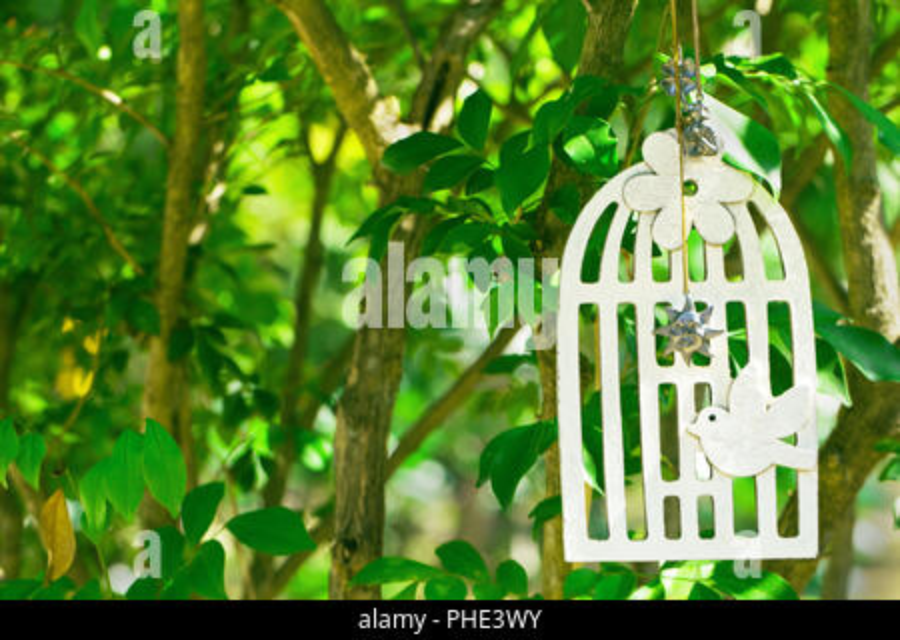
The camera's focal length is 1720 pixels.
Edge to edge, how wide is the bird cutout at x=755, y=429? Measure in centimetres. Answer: roughly 5.0 centimetres
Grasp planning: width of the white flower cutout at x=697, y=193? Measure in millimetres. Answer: Probably around 43 millimetres.
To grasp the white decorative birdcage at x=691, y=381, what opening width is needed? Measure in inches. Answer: Approximately 4.1 inches.
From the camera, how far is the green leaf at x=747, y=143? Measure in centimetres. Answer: Estimated at 68.6 centimetres.
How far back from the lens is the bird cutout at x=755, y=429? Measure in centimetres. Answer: Roughly 68.8 centimetres.
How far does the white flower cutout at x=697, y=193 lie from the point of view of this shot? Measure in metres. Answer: About 0.694 metres from the camera.
